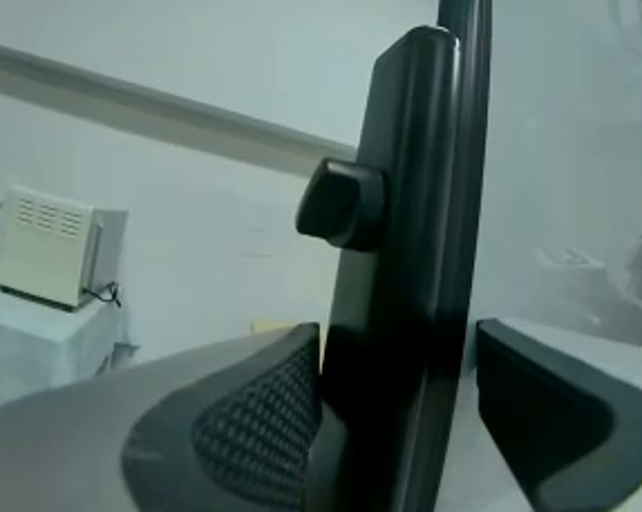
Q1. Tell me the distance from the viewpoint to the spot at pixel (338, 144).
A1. I'd estimate 1.44 m.

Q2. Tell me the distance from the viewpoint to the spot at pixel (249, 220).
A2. I'd estimate 1.41 m.

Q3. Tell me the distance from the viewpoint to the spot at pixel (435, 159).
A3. I'd estimate 0.09 m.

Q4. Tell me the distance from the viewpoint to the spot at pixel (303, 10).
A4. I'd estimate 1.28 m.

